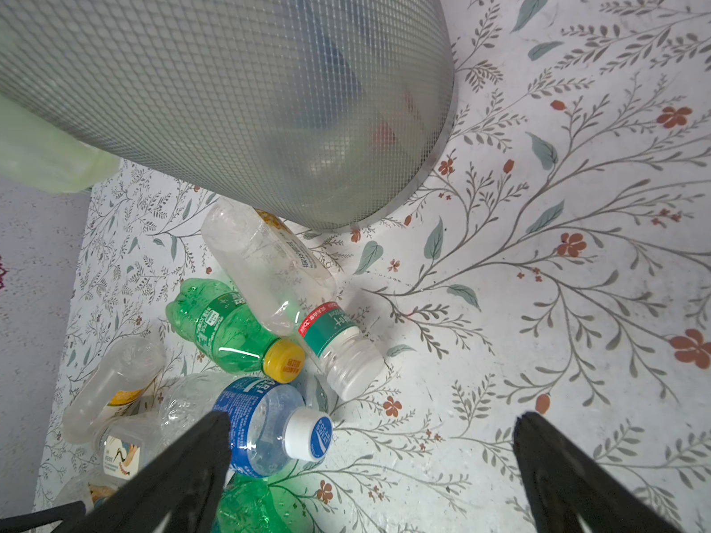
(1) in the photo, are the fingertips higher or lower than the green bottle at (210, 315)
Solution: Lower.
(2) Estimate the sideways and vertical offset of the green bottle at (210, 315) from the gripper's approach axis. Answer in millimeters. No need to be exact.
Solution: Left: 142 mm / down: 72 mm.
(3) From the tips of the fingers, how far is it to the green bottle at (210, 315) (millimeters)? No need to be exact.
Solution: Roughly 220 mm.
